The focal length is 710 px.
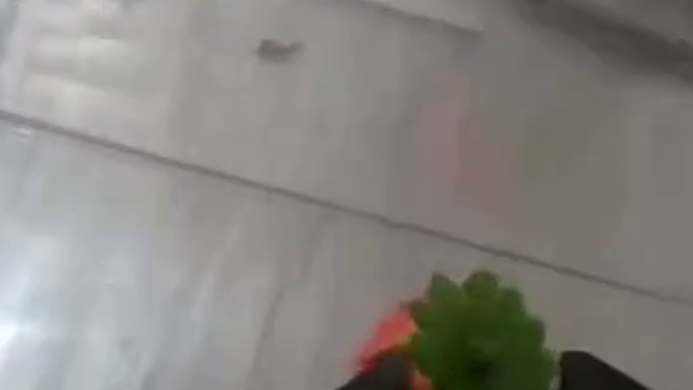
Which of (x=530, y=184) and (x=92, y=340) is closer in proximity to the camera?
(x=92, y=340)

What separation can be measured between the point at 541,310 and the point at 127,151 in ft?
0.305

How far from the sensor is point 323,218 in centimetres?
14.9

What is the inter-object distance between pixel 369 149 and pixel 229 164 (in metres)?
0.030

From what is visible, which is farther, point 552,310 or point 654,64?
point 654,64

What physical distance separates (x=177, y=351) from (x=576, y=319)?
0.087m

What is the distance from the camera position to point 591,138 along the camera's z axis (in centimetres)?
17.2

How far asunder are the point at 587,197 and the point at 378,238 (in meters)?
0.054

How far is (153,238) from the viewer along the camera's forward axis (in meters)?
0.140

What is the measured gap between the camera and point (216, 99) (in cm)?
15.3

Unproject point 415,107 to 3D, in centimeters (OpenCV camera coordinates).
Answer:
(1.6, -2.0, 16.3)

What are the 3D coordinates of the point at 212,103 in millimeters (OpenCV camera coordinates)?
(-27, -18, 152)

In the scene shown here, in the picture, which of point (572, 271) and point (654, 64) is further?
point (654, 64)

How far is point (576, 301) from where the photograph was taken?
0.514 feet

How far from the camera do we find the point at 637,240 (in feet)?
0.543

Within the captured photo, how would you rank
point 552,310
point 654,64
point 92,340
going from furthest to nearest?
point 654,64, point 552,310, point 92,340

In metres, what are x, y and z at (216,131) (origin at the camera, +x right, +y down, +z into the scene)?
(-0.026, -0.013, 0.150)

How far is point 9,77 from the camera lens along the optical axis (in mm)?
144

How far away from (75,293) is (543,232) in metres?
0.099

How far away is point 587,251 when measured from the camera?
0.529ft

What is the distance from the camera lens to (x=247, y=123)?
152 millimetres

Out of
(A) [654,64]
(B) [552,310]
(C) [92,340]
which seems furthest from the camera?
(A) [654,64]

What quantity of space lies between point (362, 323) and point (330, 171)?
0.033 meters
